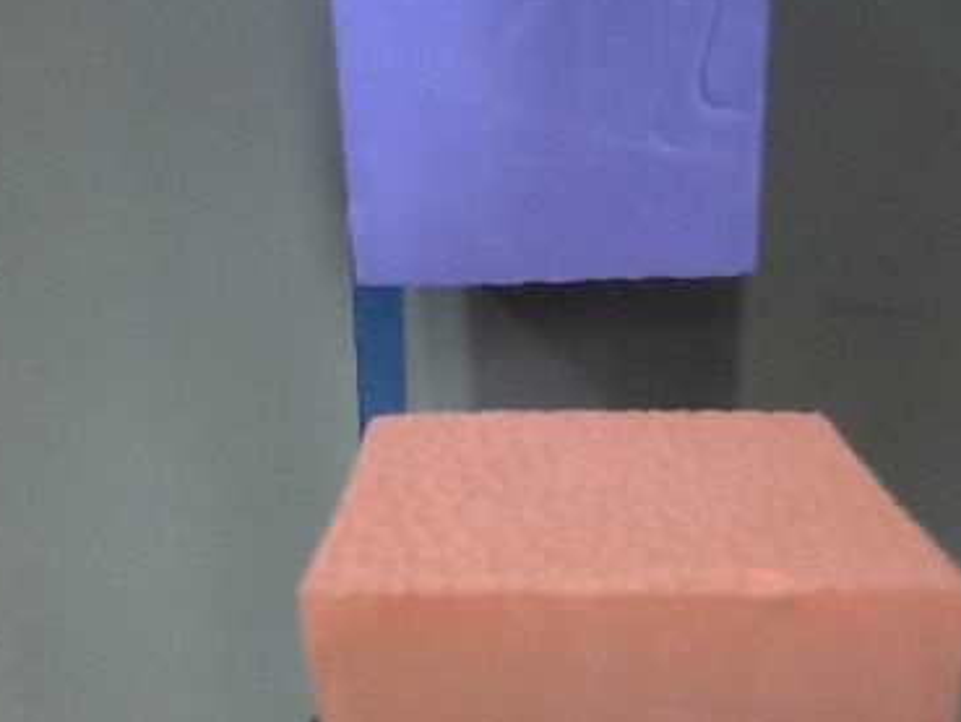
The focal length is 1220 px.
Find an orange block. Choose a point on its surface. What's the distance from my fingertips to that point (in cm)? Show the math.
Where the fingertips would meet: pixel (611, 692), depth: about 15.9 cm
Orange block: pixel (639, 660), depth: about 10.7 cm
Forward = object depth - fingertip depth = 10.7 - 15.9 = -5.2 cm
Right of the fingertips: about -0.1 cm
Down from the fingertips: about -1.5 cm
Total distance = sqrt(forward^2 + right^2 + down^2) = sqrt((-5.2)^2 + (-0.1)^2 + (-1.5)^2) = 5.4 cm
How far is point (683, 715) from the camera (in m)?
0.109
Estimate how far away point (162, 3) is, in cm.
22.8
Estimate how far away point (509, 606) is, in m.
0.106
